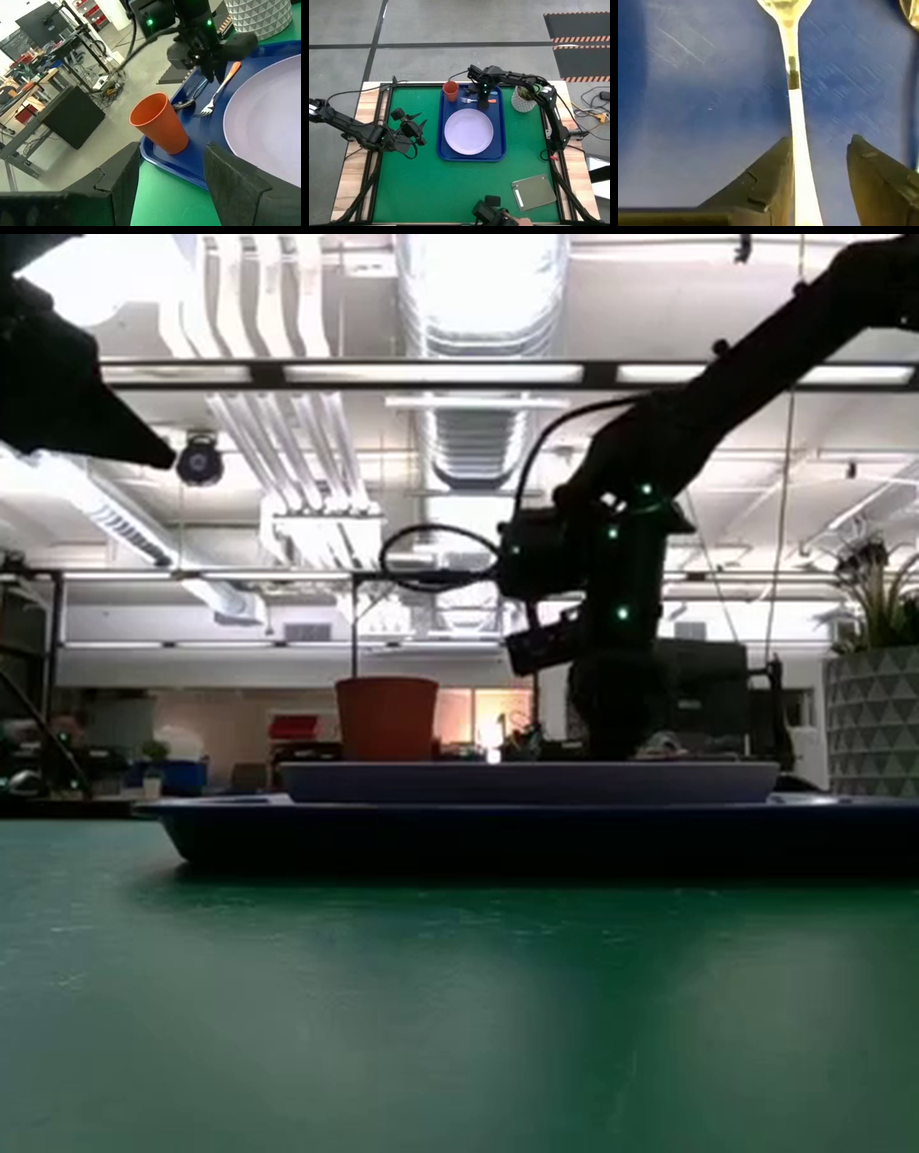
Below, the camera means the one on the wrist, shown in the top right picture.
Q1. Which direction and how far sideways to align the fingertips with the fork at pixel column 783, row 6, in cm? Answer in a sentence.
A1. Measured left/right from the fingertips, the fork at pixel column 783, row 6 sits 1.8 centimeters left.

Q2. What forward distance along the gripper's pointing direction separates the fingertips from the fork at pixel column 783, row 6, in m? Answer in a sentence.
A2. In the gripper's forward direction, the gap from the tips to the fork at pixel column 783, row 6 measures 0.023 meters.

